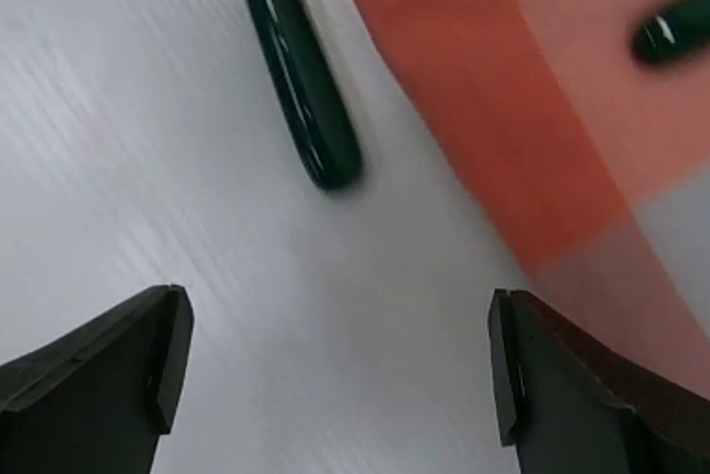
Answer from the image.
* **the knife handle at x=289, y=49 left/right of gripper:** left
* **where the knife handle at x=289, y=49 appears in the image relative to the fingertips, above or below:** above
